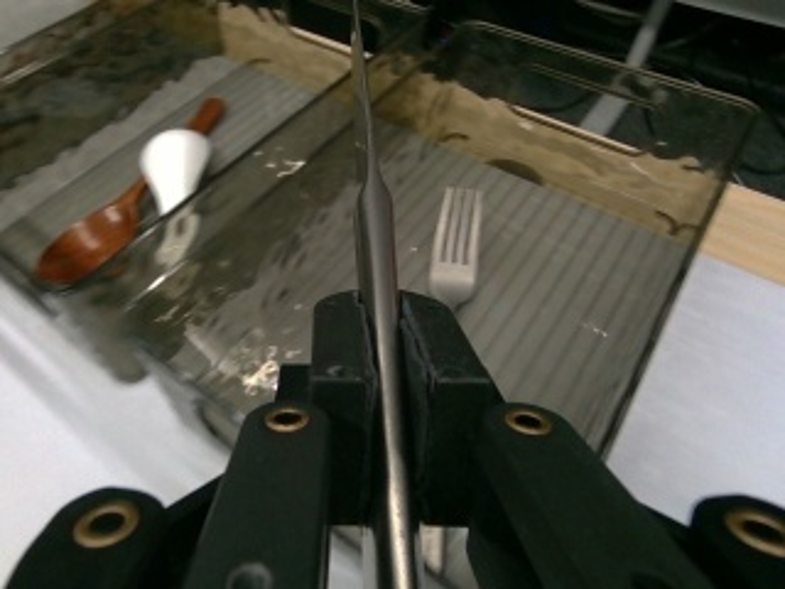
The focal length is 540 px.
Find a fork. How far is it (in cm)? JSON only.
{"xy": [455, 241], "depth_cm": 29.0}
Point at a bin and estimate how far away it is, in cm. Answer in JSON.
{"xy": [604, 92], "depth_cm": 28.3}
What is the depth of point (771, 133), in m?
1.384
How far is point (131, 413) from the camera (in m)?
0.249
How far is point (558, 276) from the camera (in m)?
0.282
